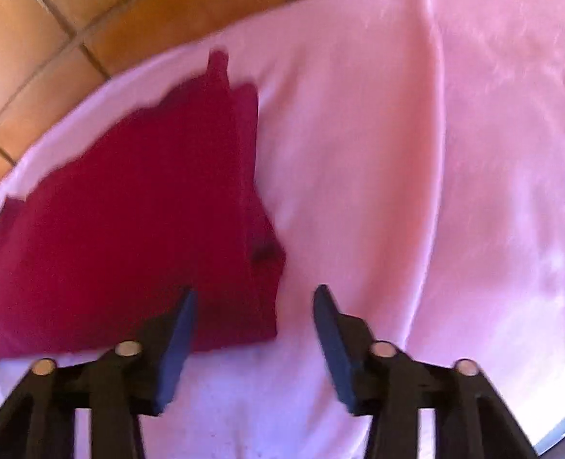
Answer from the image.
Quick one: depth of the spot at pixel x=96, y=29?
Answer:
It's 36 cm away.
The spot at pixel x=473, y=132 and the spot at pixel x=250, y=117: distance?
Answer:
It comes to 17 cm.
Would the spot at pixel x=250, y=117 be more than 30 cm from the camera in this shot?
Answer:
Nope.
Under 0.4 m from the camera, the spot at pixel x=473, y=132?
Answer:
Yep.
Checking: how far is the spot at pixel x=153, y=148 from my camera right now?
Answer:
Depth: 23 cm.
